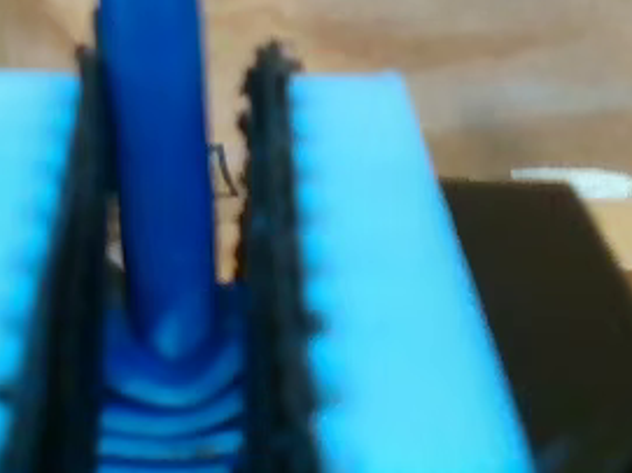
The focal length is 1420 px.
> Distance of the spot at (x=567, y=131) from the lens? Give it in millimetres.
623 millimetres
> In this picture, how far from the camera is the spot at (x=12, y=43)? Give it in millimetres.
610 millimetres
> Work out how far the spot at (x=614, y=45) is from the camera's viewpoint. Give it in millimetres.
591 millimetres
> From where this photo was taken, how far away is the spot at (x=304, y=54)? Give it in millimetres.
605 millimetres
